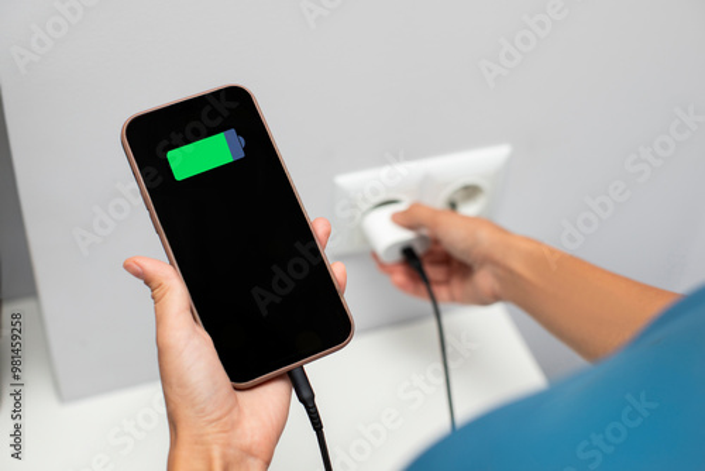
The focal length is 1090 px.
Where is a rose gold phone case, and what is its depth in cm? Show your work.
Position in the image: (169, 251)
Endpoints: (152, 107), (310, 361)
Span in the image = √((310 − 152)² + (361 − 107)²) = 299 px
True span ≈ 16.5 cm
Distance = focal length × true span ÷ span in the image = 1090 × 16.5 ÷ 299 = 60.2 cm
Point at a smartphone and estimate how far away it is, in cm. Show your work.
Position in the image: (237, 234)
Endpoints: (175, 102), (299, 364)
Span in the image = √((299 − 175)² + (364 − 102)²) = 290 px
True span ≈ 16.5 cm
Distance = focal length × true span ÷ span in the image = 1090 × 16.5 ÷ 290 = 62.0 cm
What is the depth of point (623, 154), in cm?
76.7
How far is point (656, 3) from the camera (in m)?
0.68
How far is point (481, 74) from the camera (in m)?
0.68
